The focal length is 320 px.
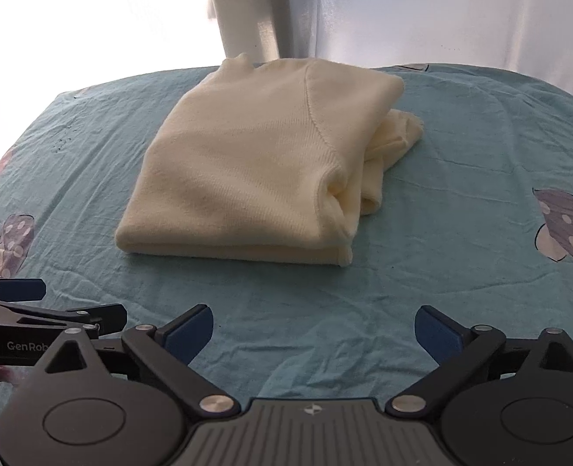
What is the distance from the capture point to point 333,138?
21.9cm

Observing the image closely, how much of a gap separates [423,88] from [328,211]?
265 millimetres

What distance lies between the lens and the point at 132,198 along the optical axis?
0.26m

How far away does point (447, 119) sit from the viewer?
302 millimetres

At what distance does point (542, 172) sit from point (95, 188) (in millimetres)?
480

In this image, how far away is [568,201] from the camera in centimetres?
21.4

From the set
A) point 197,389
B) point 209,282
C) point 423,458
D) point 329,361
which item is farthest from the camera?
point 209,282

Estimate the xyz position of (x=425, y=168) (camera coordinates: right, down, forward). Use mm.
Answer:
(121, -57, 264)

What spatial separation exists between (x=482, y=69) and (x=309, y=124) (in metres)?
0.36

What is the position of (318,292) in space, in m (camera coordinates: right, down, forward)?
(0.021, 0.039, 0.211)

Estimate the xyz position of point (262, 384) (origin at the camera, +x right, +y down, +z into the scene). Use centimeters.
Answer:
(-1.6, 9.1, 18.1)

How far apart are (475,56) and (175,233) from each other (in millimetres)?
521

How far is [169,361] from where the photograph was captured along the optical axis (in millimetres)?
72

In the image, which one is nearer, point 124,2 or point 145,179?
point 145,179

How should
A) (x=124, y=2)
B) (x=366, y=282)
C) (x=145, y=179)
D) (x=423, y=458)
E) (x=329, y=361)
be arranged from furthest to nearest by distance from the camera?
(x=124, y=2)
(x=145, y=179)
(x=366, y=282)
(x=329, y=361)
(x=423, y=458)

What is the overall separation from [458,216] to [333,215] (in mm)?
115

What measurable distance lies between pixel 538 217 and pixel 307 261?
0.635 feet

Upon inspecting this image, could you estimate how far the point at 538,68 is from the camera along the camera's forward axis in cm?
37.5

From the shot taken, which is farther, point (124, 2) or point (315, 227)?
point (124, 2)

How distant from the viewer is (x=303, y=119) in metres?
0.24

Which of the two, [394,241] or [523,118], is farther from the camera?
[523,118]

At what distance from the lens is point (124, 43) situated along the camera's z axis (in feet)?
1.73

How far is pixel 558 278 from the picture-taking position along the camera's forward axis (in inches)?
6.88
